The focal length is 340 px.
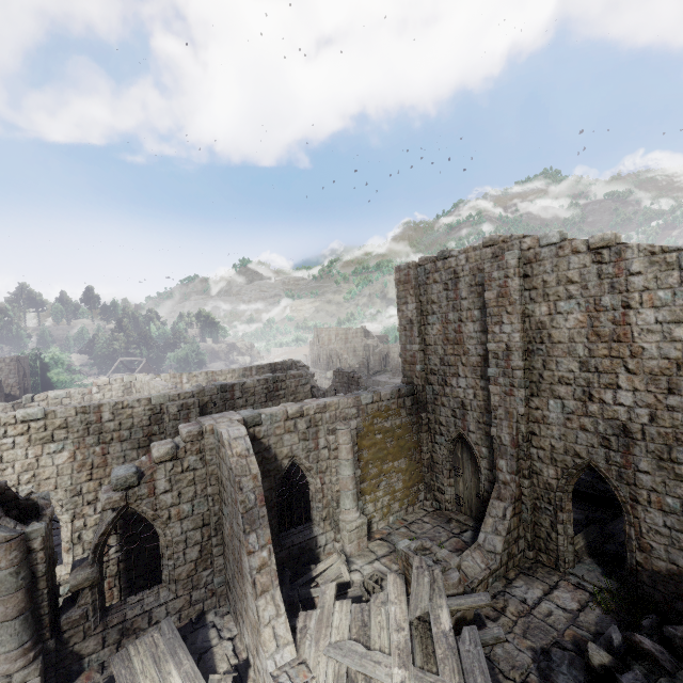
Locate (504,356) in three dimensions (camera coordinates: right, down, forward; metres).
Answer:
(6.07, 0.58, 12.73)

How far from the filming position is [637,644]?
825 centimetres

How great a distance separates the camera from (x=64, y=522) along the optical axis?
39.5ft

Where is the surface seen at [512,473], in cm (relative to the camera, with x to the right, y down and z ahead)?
(625, 481, 1246)

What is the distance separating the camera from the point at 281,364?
90.9ft

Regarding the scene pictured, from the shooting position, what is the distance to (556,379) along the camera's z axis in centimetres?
1166

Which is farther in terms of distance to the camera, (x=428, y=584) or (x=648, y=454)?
(x=648, y=454)

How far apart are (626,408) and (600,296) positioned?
3.42 m

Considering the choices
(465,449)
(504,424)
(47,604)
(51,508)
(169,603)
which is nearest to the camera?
(47,604)

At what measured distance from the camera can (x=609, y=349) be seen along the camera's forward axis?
34.0ft

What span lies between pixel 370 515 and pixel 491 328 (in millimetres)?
9445

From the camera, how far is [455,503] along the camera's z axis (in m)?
16.0

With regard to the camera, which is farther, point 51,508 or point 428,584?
point 51,508

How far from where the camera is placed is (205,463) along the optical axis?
11.1 meters

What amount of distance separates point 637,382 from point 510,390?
11.9ft

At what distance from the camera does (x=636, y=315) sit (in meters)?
9.79

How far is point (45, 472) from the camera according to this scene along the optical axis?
11.8 metres

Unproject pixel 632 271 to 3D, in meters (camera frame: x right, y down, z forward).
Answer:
(8.35, -2.01, 9.80)

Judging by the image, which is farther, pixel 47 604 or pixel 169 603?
pixel 169 603

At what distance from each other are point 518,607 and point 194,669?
928 cm

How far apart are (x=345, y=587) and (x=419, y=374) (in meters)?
9.13

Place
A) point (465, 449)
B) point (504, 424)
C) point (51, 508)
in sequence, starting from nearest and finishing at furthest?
point (51, 508), point (504, 424), point (465, 449)

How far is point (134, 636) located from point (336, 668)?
6.45m
